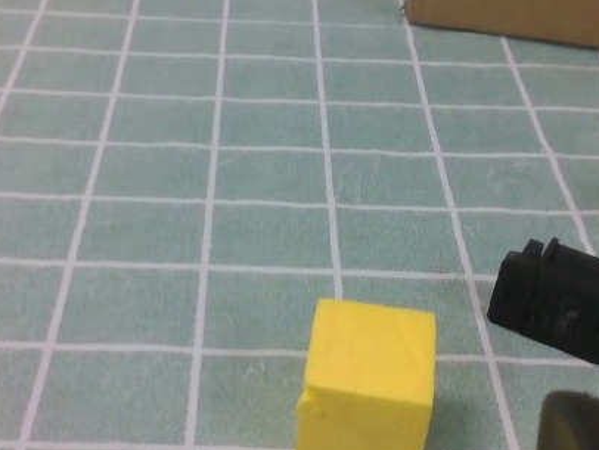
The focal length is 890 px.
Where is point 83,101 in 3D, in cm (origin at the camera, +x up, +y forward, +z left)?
(5.7, 41.1, 9.9)

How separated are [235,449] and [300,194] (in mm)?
131

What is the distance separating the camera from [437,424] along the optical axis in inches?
10.72

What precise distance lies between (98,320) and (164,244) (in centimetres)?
4.6

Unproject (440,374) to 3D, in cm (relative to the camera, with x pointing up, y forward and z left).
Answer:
(-4.8, 28.9, -4.6)

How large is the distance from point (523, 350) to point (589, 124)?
15.6 centimetres

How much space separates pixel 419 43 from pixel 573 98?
84mm

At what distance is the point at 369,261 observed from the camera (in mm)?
331

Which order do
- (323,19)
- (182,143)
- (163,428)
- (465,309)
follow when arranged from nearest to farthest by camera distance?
1. (163,428)
2. (465,309)
3. (182,143)
4. (323,19)

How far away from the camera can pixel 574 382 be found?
0.290m

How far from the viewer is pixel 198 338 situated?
295 mm

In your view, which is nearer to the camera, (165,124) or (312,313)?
(312,313)

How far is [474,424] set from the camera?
0.273 metres

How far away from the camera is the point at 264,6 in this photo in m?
0.499

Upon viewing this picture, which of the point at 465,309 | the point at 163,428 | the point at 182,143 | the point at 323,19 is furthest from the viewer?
the point at 323,19

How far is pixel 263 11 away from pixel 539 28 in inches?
5.68

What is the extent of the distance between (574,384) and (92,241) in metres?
0.177

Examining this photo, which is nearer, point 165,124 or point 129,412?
point 129,412

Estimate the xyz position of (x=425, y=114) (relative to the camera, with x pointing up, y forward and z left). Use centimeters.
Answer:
(5.1, 41.7, -5.8)

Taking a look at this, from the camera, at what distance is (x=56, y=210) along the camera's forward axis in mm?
345

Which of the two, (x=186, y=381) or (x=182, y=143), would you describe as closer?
(x=186, y=381)

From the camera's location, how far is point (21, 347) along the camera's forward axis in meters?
0.287

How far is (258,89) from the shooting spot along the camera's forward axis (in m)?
0.427
